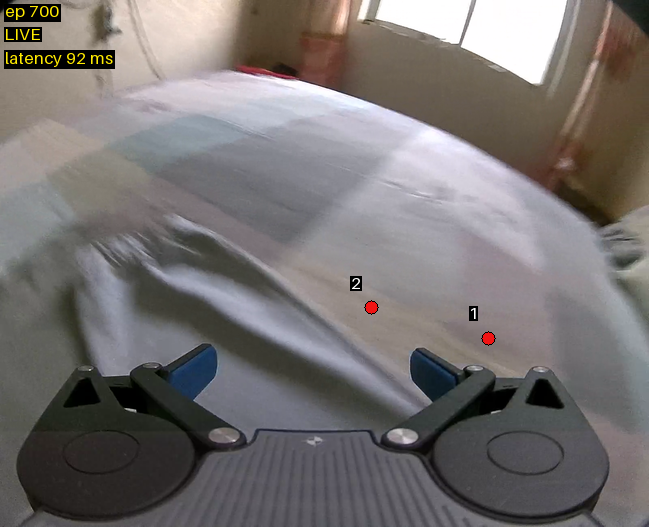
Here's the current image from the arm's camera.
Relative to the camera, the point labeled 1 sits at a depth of twenty-nine centimetres.
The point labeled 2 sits twenty-eight centimetres from the camera.
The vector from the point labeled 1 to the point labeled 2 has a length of fourteen centimetres.
